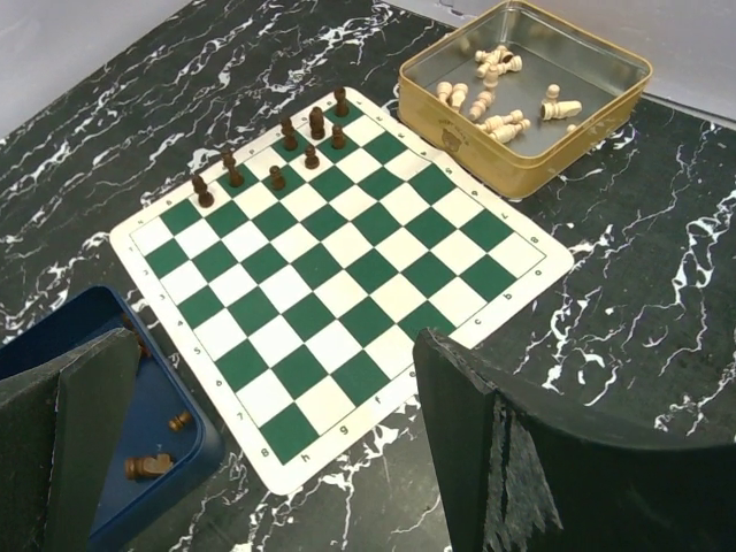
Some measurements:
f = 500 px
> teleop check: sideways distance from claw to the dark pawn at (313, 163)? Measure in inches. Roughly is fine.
Right: 1 in.
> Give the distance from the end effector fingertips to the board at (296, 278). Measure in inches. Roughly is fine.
13 in.
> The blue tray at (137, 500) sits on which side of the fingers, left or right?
Left.
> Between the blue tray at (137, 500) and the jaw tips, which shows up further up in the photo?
The jaw tips.
